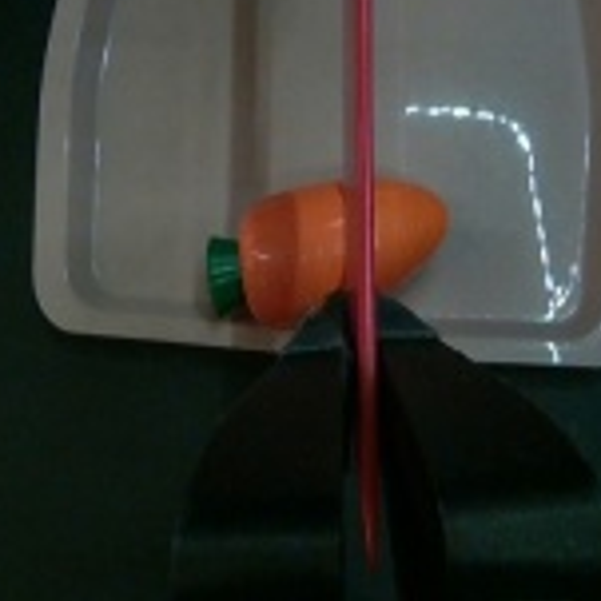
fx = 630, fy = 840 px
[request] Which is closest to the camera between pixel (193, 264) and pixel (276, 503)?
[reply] Pixel (276, 503) is in front.
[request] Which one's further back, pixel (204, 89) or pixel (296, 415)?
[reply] Pixel (204, 89), I'd say.
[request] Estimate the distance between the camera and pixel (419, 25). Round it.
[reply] Pixel (419, 25) sits about 9 inches away.
